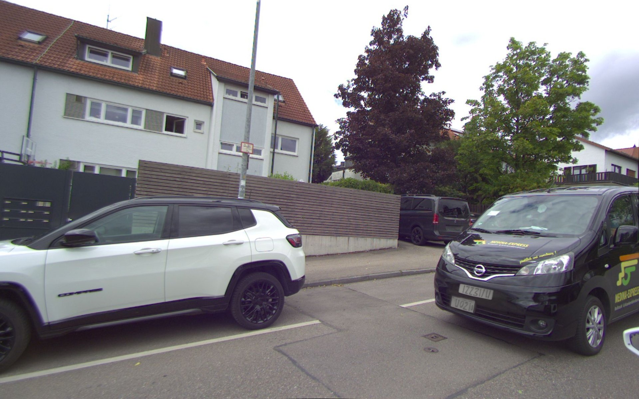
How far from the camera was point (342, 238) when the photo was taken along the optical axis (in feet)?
34.9

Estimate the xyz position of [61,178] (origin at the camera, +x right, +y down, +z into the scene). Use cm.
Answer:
(-558, -49, 701)

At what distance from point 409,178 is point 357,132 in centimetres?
396

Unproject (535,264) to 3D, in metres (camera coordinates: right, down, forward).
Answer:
(2.60, 0.74, 3.98)

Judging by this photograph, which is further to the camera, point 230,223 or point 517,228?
point 517,228

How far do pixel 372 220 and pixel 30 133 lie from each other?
14.3m

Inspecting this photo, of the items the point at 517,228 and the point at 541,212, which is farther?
the point at 541,212

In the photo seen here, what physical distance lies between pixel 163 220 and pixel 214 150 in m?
12.3

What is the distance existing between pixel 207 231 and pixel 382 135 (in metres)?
14.9

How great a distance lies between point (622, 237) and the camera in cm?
404

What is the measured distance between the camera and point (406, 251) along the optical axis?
34.7 ft

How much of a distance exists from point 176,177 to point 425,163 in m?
12.2

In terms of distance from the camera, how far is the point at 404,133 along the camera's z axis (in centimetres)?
1701

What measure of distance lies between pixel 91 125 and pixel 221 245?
14246 mm

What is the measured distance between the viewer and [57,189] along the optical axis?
699 centimetres

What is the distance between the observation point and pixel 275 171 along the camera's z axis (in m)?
17.1

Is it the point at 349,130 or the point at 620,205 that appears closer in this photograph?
the point at 620,205

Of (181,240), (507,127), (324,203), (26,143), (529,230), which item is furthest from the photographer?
(507,127)

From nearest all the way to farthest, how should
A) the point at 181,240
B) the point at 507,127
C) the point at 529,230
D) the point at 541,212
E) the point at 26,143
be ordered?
1. the point at 181,240
2. the point at 529,230
3. the point at 541,212
4. the point at 26,143
5. the point at 507,127

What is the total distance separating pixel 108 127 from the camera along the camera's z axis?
1468cm

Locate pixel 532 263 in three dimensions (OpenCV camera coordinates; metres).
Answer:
(2.55, 0.71, 3.97)

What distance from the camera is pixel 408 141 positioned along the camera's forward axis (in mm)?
16941

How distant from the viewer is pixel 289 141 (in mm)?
20918
